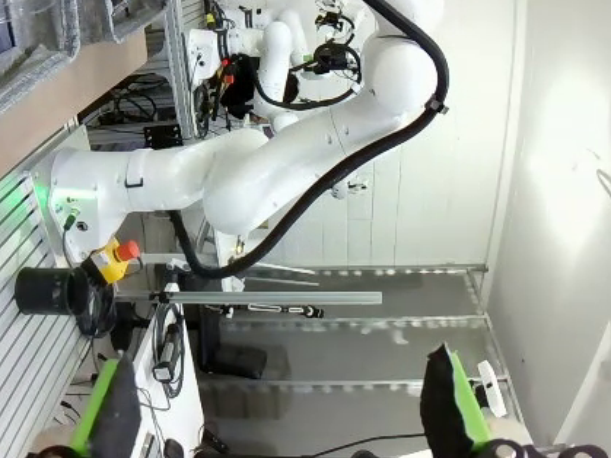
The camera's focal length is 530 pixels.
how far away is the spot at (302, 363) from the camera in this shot 11.3 feet
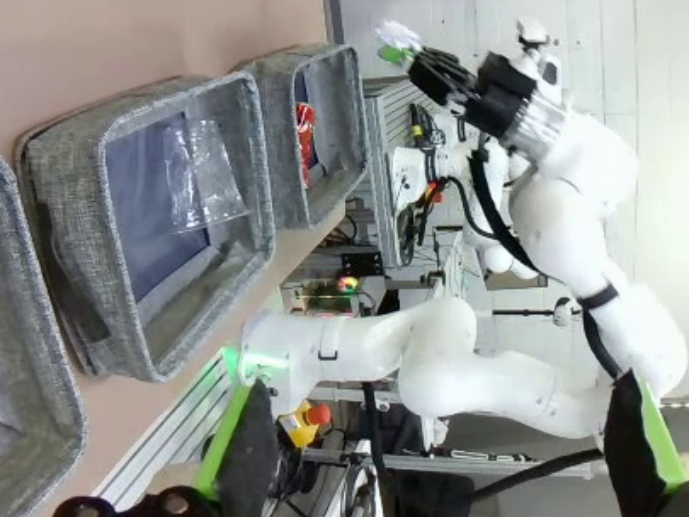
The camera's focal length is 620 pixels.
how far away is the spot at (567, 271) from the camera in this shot 2.3 feet
